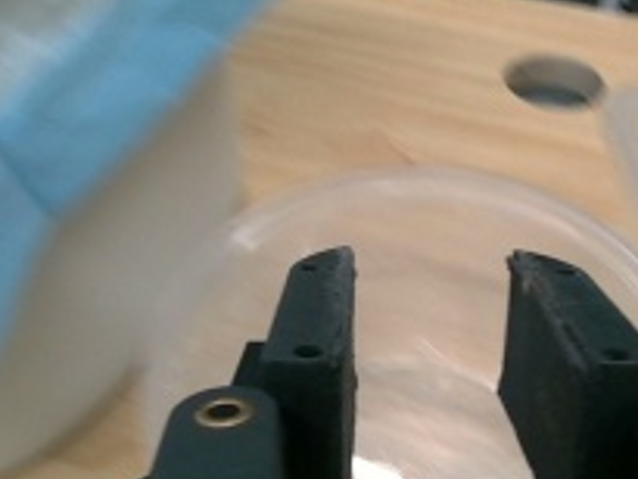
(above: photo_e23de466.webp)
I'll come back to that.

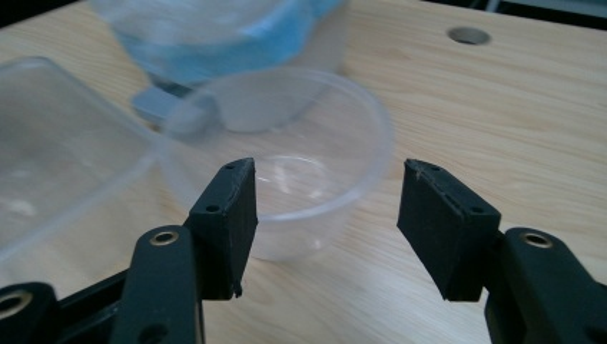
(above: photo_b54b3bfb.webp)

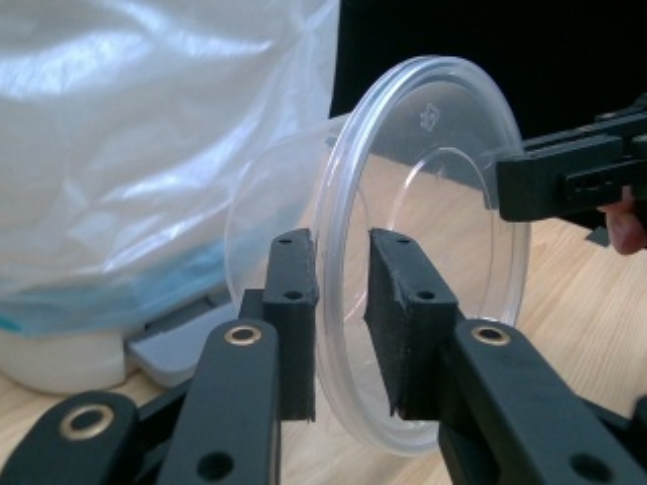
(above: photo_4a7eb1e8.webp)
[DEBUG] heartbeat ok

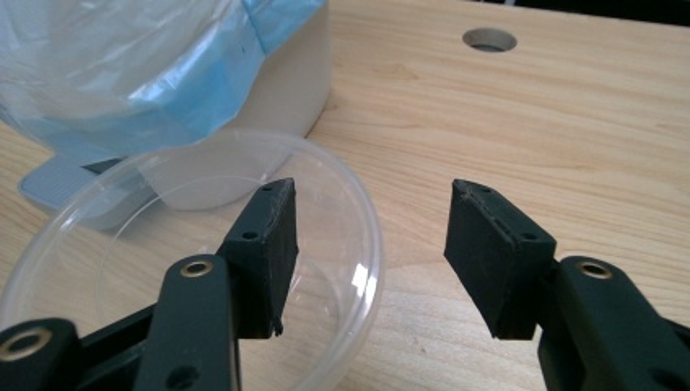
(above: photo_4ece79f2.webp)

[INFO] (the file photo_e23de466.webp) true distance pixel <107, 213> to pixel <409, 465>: 11.2 centimeters
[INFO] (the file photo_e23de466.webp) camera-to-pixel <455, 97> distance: 32.9 centimeters
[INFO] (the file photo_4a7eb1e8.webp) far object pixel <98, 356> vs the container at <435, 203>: pixel <98, 356>
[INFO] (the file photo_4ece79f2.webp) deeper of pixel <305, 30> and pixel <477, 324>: pixel <305, 30>
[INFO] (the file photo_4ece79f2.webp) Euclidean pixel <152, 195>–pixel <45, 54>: 11.3 centimeters
